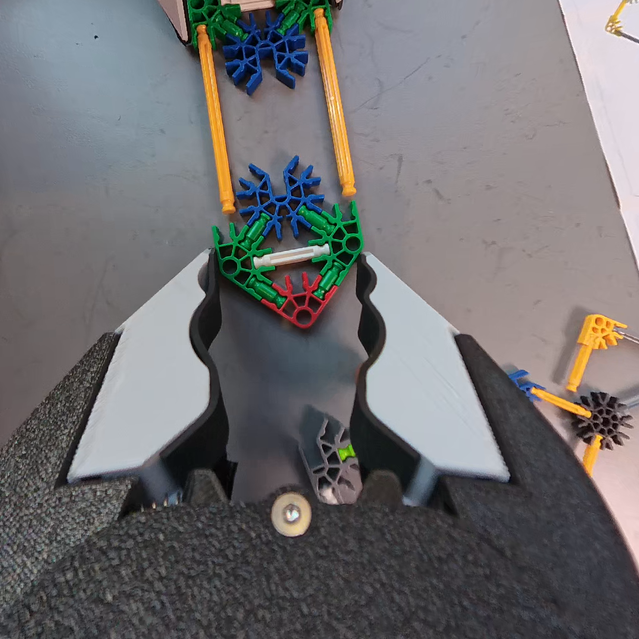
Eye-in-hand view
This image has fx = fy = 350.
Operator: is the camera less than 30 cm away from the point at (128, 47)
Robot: Yes.
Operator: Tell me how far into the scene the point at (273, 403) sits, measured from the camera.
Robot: Maybe 15.2 cm.
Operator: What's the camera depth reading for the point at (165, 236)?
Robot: Close to 14.6 cm.
